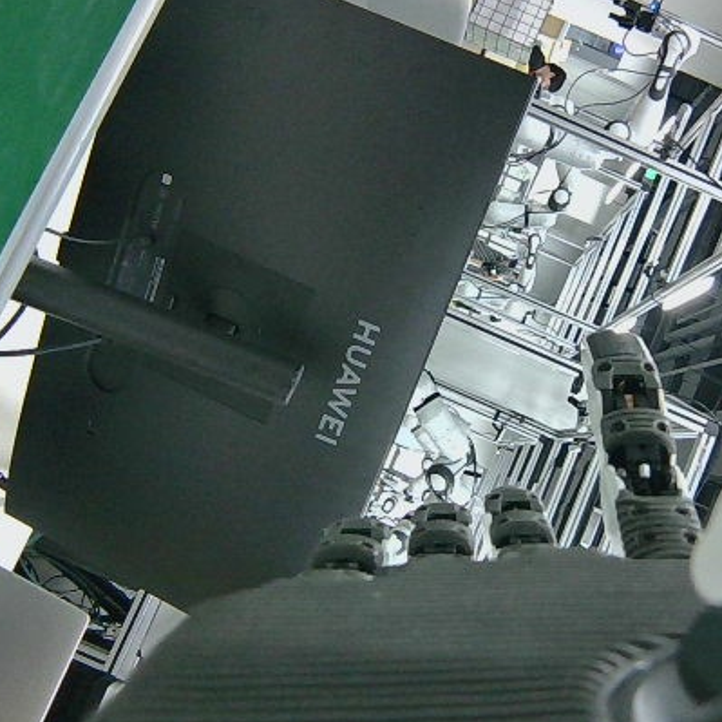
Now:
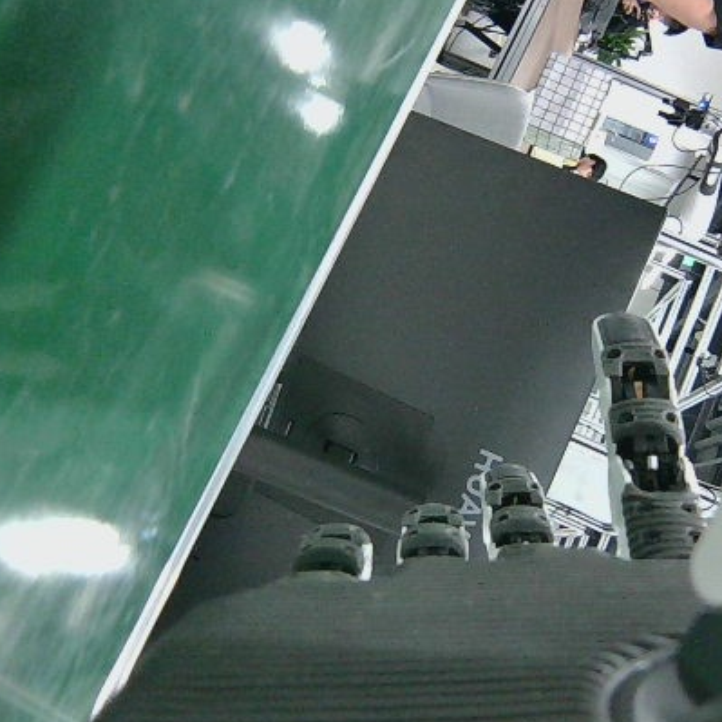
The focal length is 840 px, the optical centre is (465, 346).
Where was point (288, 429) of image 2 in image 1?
[172, 303]
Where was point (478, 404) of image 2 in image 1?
[356, 276]
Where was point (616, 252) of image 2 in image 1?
[486, 122]
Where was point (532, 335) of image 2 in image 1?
[407, 206]
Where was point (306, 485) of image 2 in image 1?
[180, 352]
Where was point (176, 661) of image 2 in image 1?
on the gripper
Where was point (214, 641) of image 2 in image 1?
on the gripper
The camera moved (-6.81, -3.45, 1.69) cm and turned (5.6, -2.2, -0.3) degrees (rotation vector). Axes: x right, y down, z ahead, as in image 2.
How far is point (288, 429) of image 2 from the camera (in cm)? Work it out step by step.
Match in image 1: (172, 303)
Lens distortion: small
With the camera's turn undone = (172, 303) rotated by (-5.6, 2.2, 0.3) degrees = (208, 384)
Parallax in x = 208 - 288 = -80 px
Pixels from centre = 208 - 465 = -257 px
Depth = (focal length × move right - pixels from centre × move ahead) / parallax = (840 × (-6.81) - (-257) × 1.69) / (-80) = (-5720.4 - (-434.33)) / (-80) = -5286.07 / (-80) = 66.1 cm
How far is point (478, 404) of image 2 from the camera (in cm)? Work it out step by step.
Match in image 1: (356, 276)
Lens distortion: small
With the camera's turn undone = (356, 276) rotated by (-5.6, 2.2, 0.3) degrees = (389, 358)
Parallax in x = 389 - 478 = -89 px
Pixels from centre = 389 - 465 = -76 px
Depth = (focal length × move right - pixels from centre × move ahead) / parallax = (840 × (-6.81) - (-76) × 1.69) / (-89) = (-5720.4 - (-128.44)) / (-89) = -5591.96 / (-89) = 62.8 cm
